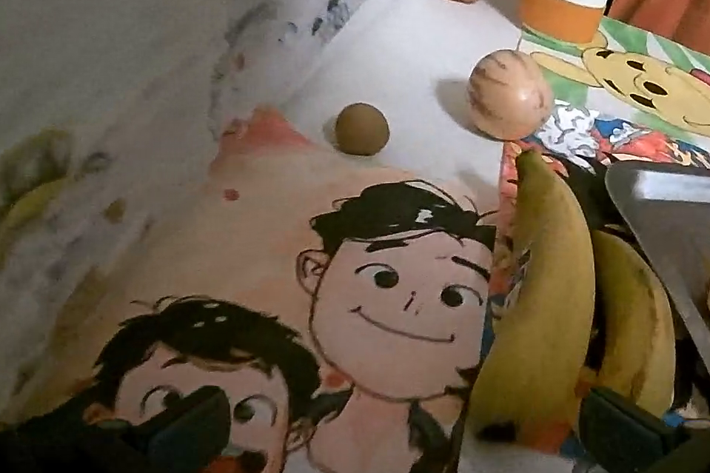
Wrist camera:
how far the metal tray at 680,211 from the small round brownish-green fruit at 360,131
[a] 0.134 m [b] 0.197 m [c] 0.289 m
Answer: b
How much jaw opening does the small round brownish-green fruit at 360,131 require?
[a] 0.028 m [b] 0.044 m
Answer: a
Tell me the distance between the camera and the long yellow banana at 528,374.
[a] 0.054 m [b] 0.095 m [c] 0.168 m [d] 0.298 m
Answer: c
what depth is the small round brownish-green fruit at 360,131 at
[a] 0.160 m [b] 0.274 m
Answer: b
